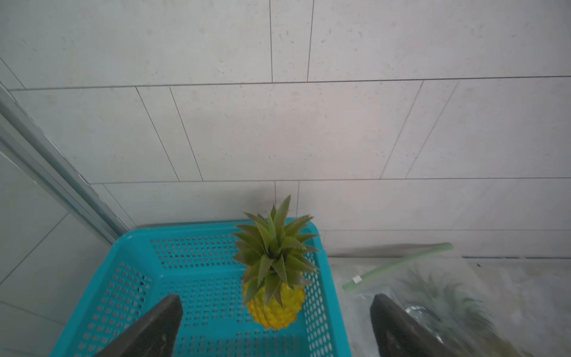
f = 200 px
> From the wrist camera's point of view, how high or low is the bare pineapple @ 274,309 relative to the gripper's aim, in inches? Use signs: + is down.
6.4
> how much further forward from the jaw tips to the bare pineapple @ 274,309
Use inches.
4.0
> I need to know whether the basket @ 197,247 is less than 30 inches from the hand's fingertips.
yes
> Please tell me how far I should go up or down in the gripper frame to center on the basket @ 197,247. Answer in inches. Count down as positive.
6.8
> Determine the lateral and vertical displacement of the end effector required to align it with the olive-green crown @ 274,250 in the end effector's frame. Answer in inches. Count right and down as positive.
-0.1, 3.2
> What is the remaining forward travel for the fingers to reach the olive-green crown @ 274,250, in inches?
4.6
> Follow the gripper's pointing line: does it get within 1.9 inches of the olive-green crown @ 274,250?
no
